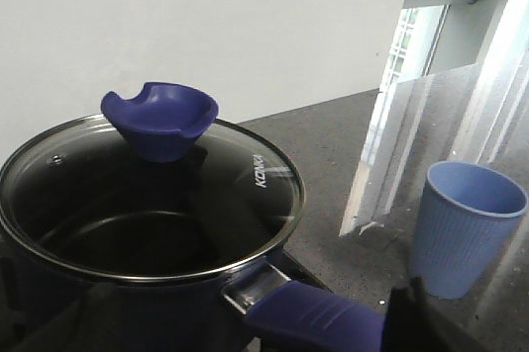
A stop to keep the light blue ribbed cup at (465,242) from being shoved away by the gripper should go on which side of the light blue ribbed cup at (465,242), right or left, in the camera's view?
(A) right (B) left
A

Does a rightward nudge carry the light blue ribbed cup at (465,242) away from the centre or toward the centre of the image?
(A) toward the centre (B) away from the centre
B

